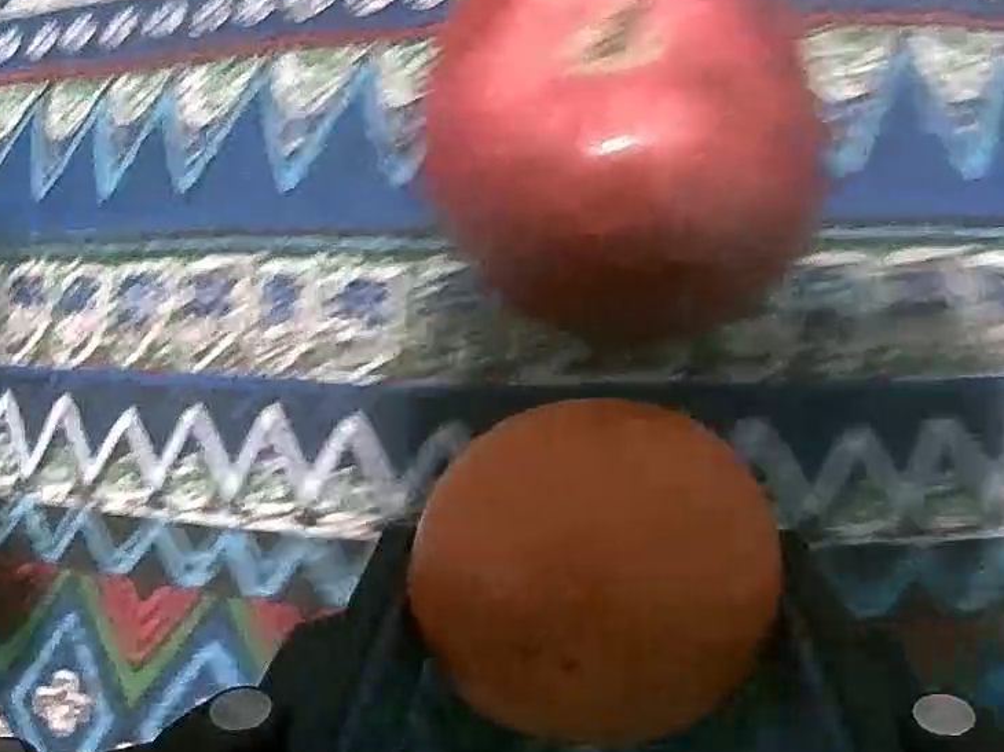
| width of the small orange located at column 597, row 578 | 4.2cm |
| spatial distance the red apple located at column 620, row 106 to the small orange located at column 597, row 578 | 6.0cm |
